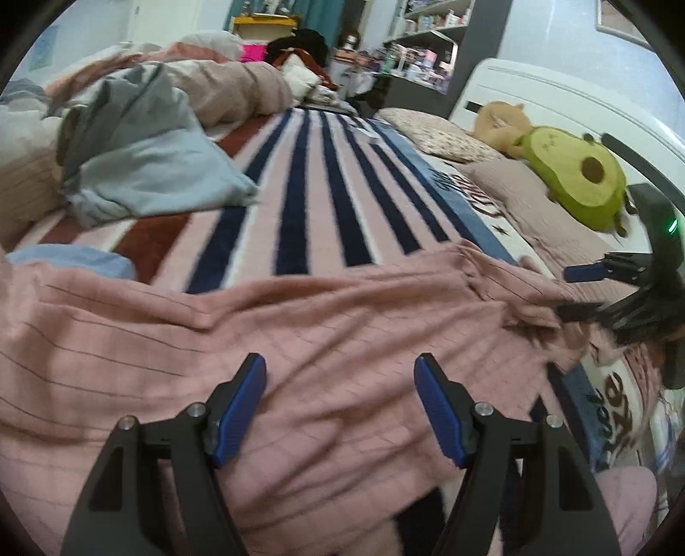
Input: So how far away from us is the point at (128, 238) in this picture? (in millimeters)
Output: About 207 millimeters.
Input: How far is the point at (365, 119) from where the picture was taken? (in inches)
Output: About 41 inches.
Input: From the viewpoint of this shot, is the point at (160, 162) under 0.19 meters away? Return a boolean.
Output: False
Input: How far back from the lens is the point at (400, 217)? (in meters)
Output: About 0.36 meters.
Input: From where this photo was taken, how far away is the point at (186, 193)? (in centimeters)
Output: About 27 centimeters.
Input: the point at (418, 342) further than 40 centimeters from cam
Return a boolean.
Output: False
